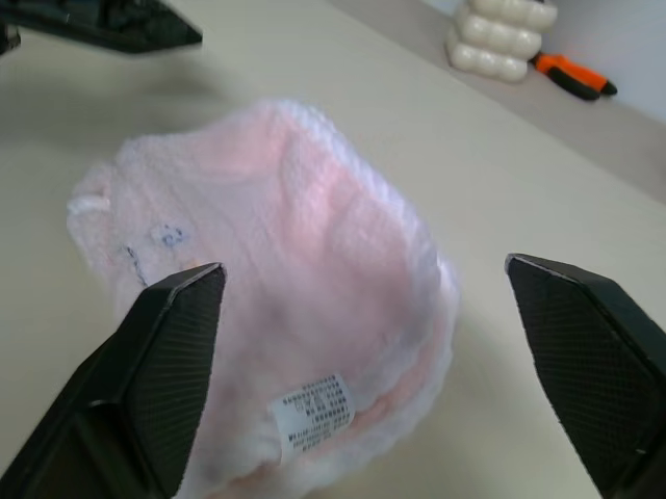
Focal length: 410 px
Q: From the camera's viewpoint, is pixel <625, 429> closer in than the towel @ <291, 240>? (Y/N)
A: Y
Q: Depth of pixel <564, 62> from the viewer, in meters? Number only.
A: 0.478
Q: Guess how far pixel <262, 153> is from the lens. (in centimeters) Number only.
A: 21.1
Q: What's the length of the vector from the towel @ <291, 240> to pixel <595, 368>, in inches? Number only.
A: 5.4
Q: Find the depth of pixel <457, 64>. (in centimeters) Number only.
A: 44.6
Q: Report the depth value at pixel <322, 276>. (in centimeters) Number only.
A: 17.8
